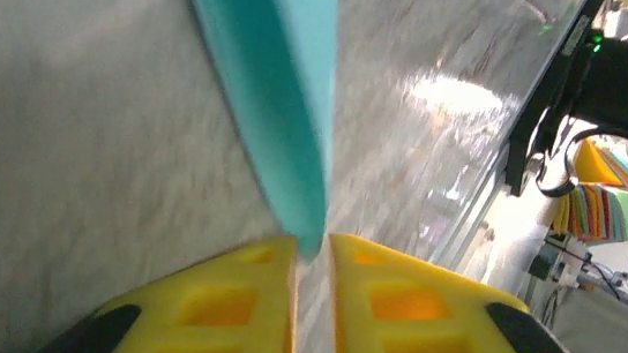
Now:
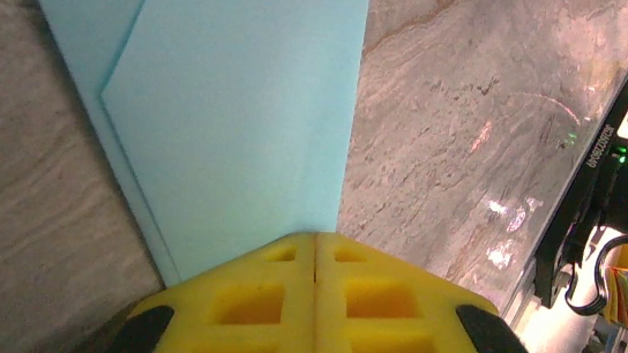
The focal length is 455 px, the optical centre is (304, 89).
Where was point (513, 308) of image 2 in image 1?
[486, 190]
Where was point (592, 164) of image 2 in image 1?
[568, 52]
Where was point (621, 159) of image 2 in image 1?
[595, 49]
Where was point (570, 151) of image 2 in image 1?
[551, 29]
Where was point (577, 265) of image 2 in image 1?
[547, 154]
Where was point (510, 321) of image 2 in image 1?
[483, 204]
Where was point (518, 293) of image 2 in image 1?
[492, 175]
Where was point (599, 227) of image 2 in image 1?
[569, 119]
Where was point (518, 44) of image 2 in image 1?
out of view
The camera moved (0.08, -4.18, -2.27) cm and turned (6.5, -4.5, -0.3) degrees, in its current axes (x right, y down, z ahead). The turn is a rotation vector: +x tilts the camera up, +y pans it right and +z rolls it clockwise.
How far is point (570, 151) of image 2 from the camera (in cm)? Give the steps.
Same point in image 1: (551, 29)
Lens distortion: small
Corrected for the turn = (551, 29) rotated by (-6.5, 4.5, 0.3) degrees = (597, 81)
Disparity in y = 81 − 151 = -70 px
Pixels from centre = 81 − 89 = -8 px
Depth = (focal length × move down − pixels from centre × move ahead) ÷ disparity = (455 × (-4.18) − (-8) × (-2.27)) ÷ (-70) = (-1901.9 − 18.16) ÷ (-70) = -1920.06 ÷ (-70) = 27.4 cm
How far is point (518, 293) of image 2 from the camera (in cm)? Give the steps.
Same point in image 1: (492, 175)
Lens distortion: small
Corrected for the turn = (492, 175) rotated by (-6.5, 4.5, 0.3) degrees = (541, 235)
Disparity in y = 235 − 293 = -58 px
Pixels from centre = 235 − 89 = 146 px
Depth = (focal length × move down − pixels from centre × move ahead) ÷ disparity = (455 × (-4.18) − 146 × (-2.27)) ÷ (-58) = (-1901.9 − (-331.42)) ÷ (-58) = -1570.48 ÷ (-58) = 27.1 cm
